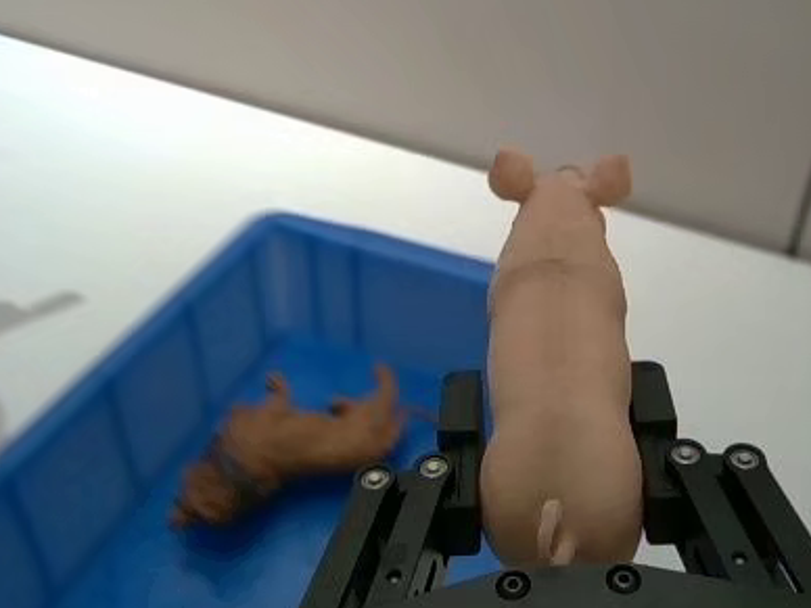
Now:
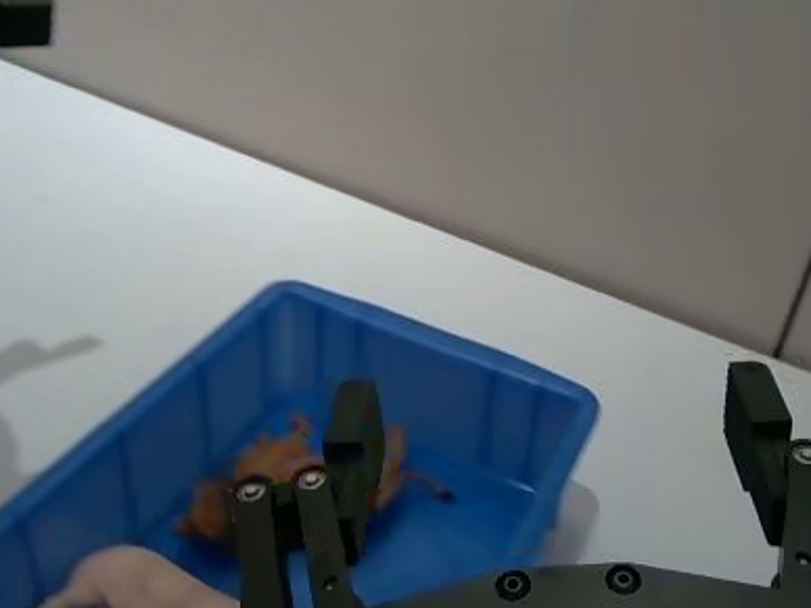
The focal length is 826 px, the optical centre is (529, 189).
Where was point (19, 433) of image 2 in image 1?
[3, 395]
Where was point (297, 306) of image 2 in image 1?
[287, 237]
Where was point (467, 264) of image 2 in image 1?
[461, 187]
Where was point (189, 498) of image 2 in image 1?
[191, 446]
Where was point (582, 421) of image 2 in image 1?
hidden
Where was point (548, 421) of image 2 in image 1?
hidden
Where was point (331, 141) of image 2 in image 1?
[306, 71]
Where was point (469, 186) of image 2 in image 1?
[456, 107]
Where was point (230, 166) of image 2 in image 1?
[203, 106]
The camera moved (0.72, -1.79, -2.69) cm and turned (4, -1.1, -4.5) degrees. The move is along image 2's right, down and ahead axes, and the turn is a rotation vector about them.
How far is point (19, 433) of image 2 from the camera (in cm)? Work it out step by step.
Match in image 1: (3, 395)
Lens distortion: small
With the camera's turn undone = (3, 395) rotated by (-4, 1.1, 4.5) degrees = (-1, 412)
Shift in y = 412 − 433 = -21 px
Pixels from centre = 412 − 189 = 223 px
Depth = (focal length × move down − pixels from centre × move ahead) / shift = (826 × (-1.79) − 223 × (-2.69)) / (-21) = (-1478.54 − (-599.87)) / (-21) = -878.67 / (-21) = 41.8 cm
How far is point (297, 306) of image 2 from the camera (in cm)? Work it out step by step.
Match in image 1: (287, 237)
Lens distortion: small
With the camera's turn undone = (287, 237) rotated by (-4, 1.1, 4.5) degrees = (298, 276)
Shift in y = 276 − 306 = -30 px
Pixels from centre = 276 − 189 = 87 px
Depth = (focal length × move down − pixels from centre × move ahead) / shift = (826 × (-1.79) − 87 × (-2.69)) / (-30) = (-1478.54 − (-234.03)) / (-30) = -1244.51 / (-30) = 41.5 cm
